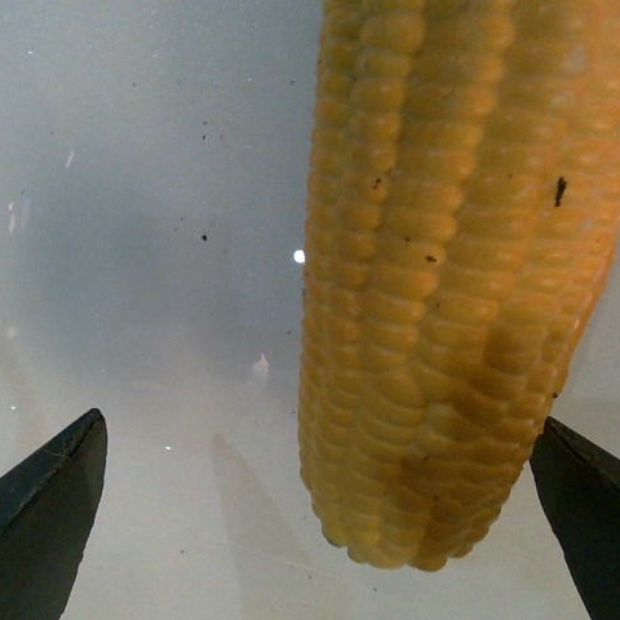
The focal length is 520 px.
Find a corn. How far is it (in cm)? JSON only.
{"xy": [486, 129], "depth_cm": 5.8}
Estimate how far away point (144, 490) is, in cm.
14.5
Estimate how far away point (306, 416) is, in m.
0.093
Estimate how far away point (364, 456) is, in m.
0.080
